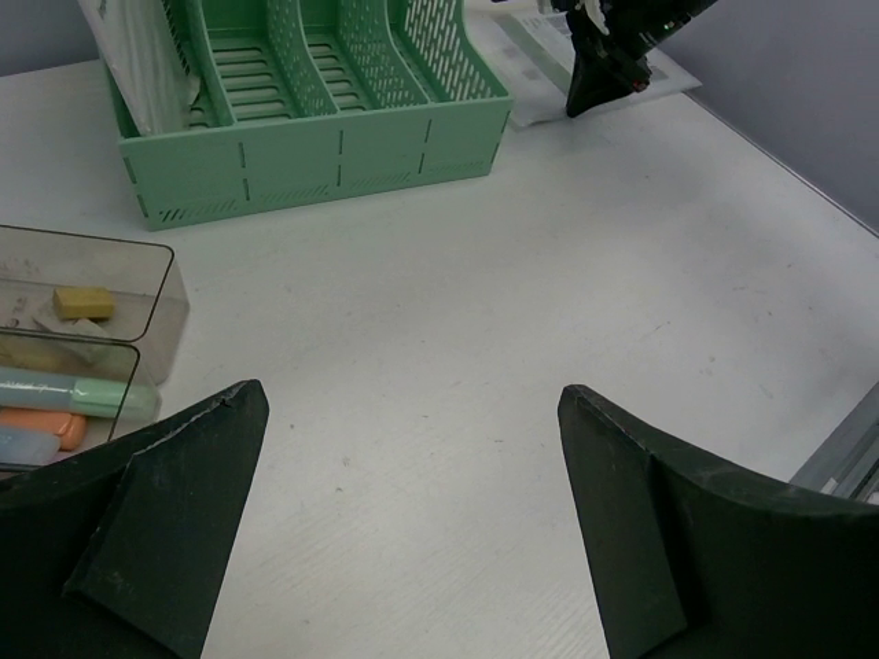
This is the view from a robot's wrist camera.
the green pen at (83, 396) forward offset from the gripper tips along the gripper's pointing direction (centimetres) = 9.7
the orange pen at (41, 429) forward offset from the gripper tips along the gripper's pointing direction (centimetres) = 7.6
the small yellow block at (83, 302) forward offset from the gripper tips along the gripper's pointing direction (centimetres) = 17.1
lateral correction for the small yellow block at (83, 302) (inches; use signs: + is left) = 9.4
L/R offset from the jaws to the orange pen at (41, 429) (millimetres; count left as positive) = 229
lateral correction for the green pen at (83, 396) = left
